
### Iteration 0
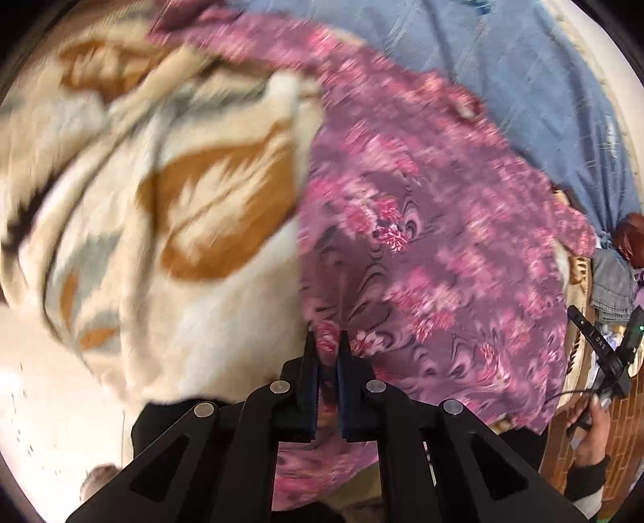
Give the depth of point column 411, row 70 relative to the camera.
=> 12.7 inches
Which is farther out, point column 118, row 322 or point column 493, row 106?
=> point column 493, row 106

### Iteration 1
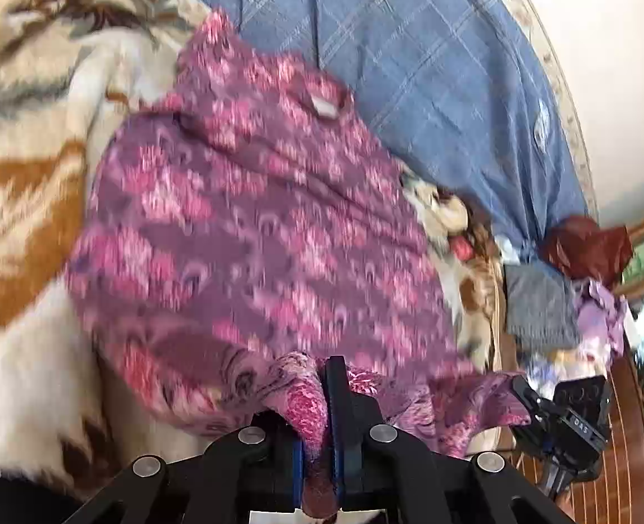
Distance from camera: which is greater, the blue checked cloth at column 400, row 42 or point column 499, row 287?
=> point column 499, row 287
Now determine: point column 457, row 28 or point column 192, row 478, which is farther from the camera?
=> point column 457, row 28
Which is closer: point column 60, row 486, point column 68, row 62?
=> point column 60, row 486
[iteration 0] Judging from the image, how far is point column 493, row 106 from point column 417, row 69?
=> 7.3 inches

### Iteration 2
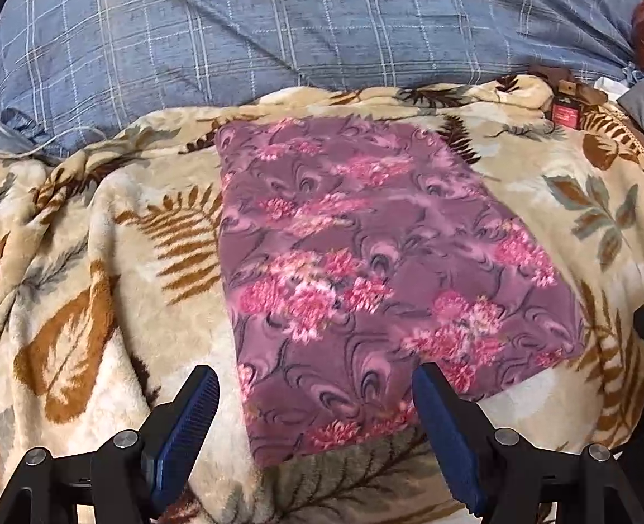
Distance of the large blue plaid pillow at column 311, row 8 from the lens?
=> 14.7 inches
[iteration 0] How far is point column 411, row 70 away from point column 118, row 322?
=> 21.2 inches
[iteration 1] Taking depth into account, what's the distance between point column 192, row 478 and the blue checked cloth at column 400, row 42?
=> 26.0 inches
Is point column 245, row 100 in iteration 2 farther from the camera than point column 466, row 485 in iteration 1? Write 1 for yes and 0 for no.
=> 1
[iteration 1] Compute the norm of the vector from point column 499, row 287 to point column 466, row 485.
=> 34.0 inches
